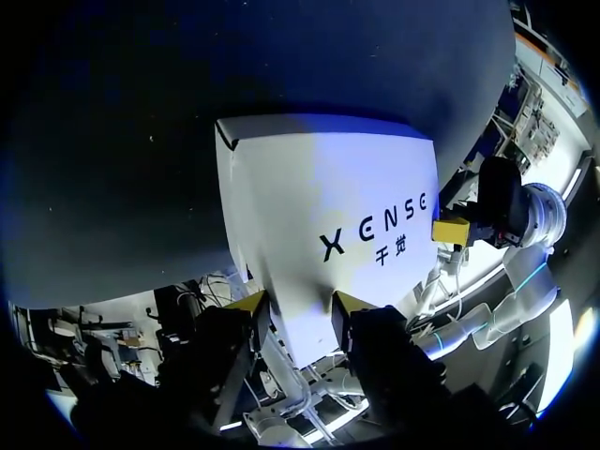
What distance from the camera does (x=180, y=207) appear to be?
0.13 meters

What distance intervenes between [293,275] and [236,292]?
1.00 meters

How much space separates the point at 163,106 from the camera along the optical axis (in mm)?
73

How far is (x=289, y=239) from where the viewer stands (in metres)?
0.10

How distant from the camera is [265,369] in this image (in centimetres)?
80.6

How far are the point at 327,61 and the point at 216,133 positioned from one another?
8.5 centimetres

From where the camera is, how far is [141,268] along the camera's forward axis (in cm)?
14.8

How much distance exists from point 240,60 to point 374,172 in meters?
0.11

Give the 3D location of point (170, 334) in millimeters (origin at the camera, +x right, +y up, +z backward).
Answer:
(-901, -784, -970)

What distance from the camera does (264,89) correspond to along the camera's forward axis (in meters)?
0.10

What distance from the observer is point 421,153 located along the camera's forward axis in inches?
6.05

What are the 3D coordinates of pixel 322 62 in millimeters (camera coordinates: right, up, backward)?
(13, 101, -97)

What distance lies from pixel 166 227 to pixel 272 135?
0.12 metres

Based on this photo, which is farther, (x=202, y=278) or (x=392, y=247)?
(x=202, y=278)

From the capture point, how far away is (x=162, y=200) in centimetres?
11.6

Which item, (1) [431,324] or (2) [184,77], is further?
(1) [431,324]

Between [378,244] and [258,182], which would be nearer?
[258,182]

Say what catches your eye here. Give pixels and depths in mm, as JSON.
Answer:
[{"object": "printed lid", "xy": [327, 198], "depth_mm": 105}]
